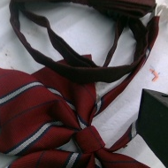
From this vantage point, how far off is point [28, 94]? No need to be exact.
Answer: About 12 cm from the camera.
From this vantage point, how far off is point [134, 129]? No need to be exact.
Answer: About 14 cm from the camera.
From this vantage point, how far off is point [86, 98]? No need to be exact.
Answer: About 13 cm from the camera.
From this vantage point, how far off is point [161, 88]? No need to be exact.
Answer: About 16 cm from the camera.
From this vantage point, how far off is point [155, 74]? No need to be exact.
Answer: About 17 cm from the camera.
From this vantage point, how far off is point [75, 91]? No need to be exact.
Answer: About 14 cm from the camera.
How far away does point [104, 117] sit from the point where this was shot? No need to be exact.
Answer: The camera is 15 cm from point [104, 117].
